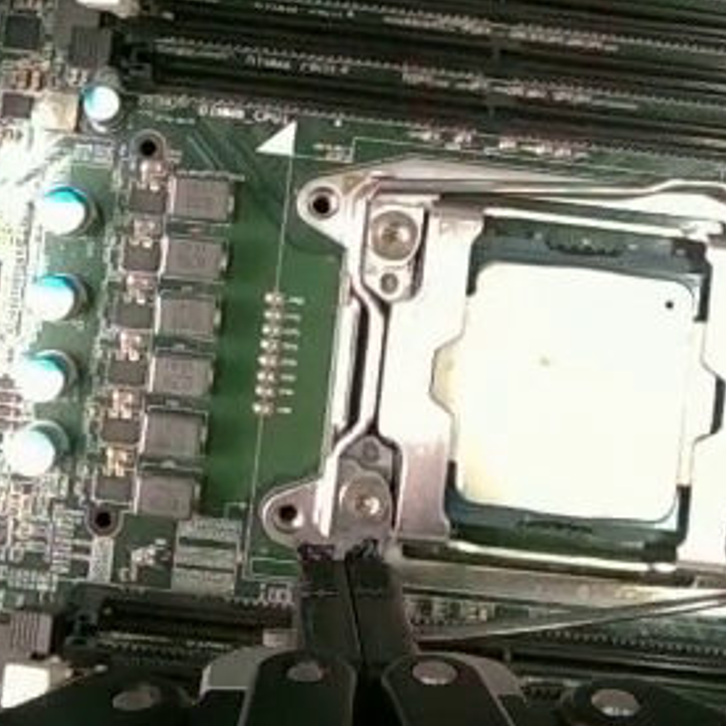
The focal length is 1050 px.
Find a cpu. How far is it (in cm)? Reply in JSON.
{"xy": [574, 377], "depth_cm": 18.2}
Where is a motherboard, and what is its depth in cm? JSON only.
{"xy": [217, 248], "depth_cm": 18.2}
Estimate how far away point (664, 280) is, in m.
0.182
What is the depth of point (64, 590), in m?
0.186
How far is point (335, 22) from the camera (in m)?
0.189
